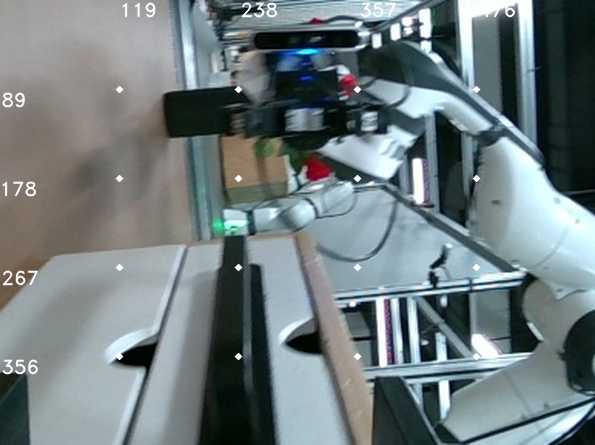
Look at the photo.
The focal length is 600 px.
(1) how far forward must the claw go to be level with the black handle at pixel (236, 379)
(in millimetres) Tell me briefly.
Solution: It's 35 millimetres.
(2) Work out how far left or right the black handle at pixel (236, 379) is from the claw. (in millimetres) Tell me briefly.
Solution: My estimate is 9 millimetres right.
